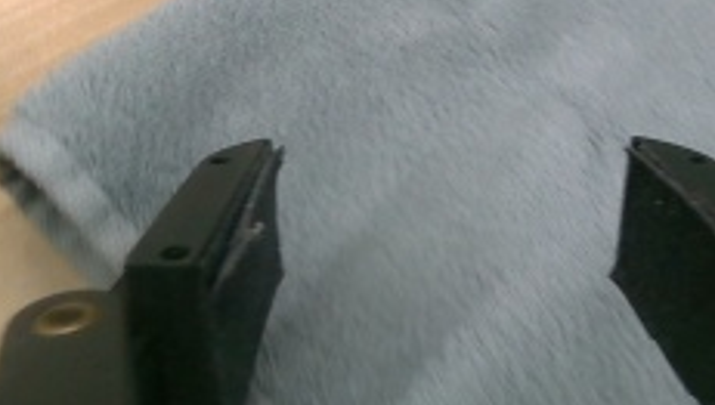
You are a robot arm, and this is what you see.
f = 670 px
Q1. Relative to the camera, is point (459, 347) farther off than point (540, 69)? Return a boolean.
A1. False

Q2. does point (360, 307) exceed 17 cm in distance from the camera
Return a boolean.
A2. False

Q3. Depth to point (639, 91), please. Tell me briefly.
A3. Roughly 17.6 cm.

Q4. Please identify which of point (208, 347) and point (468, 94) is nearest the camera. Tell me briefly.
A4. Should be point (208, 347).

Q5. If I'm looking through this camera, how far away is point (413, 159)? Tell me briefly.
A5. Roughly 15.1 cm.

